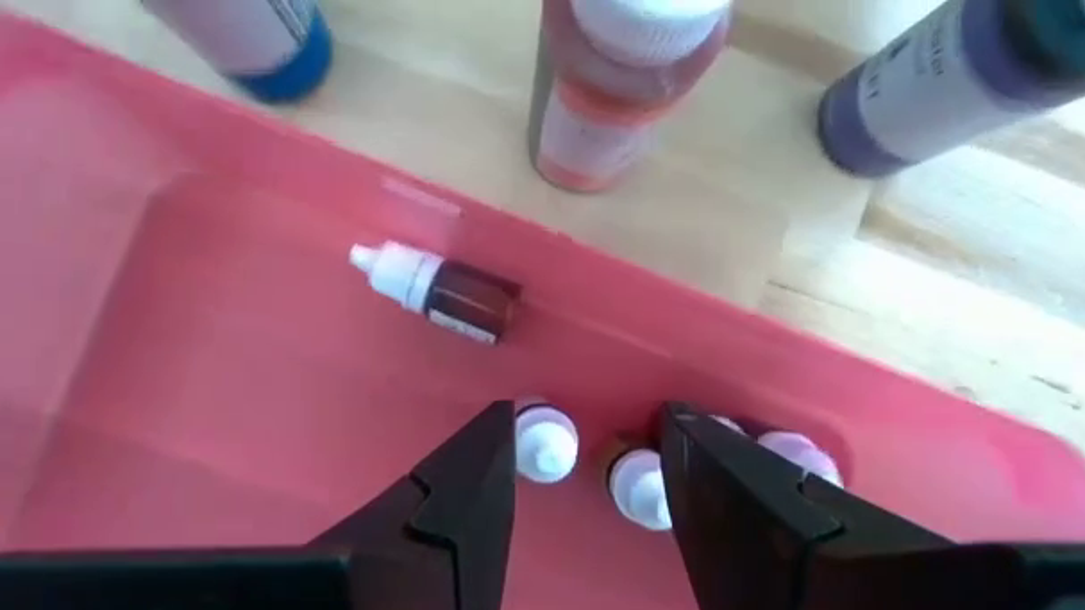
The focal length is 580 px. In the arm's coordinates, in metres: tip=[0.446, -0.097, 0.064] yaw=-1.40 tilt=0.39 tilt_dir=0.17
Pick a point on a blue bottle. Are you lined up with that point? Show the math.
Blue bottle: pixel (261, 38)
Where the gripper would land: (574, 390)
Offset right in the image ~ -0.079 m
Offset up in the image ~ 0.089 m
Image right, in the arm's axes = (cos(yaw), sin(yaw)) = (cos(-1.40), sin(-1.40)) = (0.170, -0.985)
Image up, in the arm's axes = (-sin(yaw), cos(yaw)) = (0.985, 0.170)
Move = offset right * image right + offset up * image up = -0.079 * (0.170, -0.985) + 0.089 * (0.985, 0.170) = (0.074, 0.093) m
Goal = tip + move = (0.446, -0.097) + (0.074, 0.093) = (0.520, -0.004) m
Distance to move = sqrt(0.074**2 + 0.093**2) = 0.119 m
Lined up (within 0.02 m)? 0.119 >= 0.02, so no
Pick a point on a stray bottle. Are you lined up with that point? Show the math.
Stray bottle: pixel (444, 288)
Where the gripper would land: (574, 390)
Offset right in the image ~ -0.037 m
Offset up in the image ~ 0.030 m
Image right, in the arm's axes = (cos(yaw), sin(yaw)) = (cos(-1.40), sin(-1.40)) = (0.170, -0.985)
Image up, in the arm's axes = (-sin(yaw), cos(yaw)) = (0.985, 0.170)
Move = offset right * image right + offset up * image up = -0.037 * (0.170, -0.985) + 0.030 * (0.985, 0.170) = (0.023, 0.042) m
Goal = tip + move = (0.446, -0.097) + (0.023, 0.042) = (0.469, -0.055) m
Distance to move = sqrt(0.023**2 + 0.042**2) = 0.048 m
Lined up (within 0.02 m)? 0.048 >= 0.02, so no
